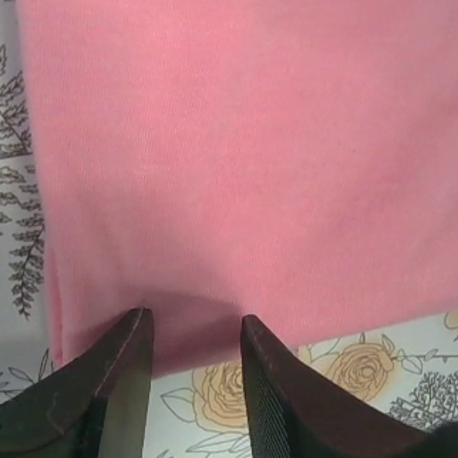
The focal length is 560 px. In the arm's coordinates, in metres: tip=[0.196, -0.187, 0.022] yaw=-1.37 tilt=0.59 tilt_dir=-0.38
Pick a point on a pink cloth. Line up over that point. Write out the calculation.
Pink cloth: at (332, 124)
Spot straight below the gripper: (186, 319)
Offset right in the picture ≈ 0.038 m
Offset up in the picture ≈ 0.051 m
Picture right, in the arm's axes = (cos(yaw), sin(yaw)) = (cos(-1.37), sin(-1.37)) = (0.199, -0.980)
Picture up, in the arm's axes = (-sin(yaw), cos(yaw)) = (0.980, 0.199)
Move = offset right × picture right + offset up × picture up = 0.038 × (0.199, -0.980) + 0.051 × (0.980, 0.199) = (0.058, -0.027) m
New position = tip + move = (0.196, -0.187) + (0.058, -0.027) = (0.254, -0.214) m
Length of the move = √(0.058² + (-0.027)²) = 0.064 m
Lined up to begin with (within 0.02 m)? 0.064 ≥ 0.02, so no
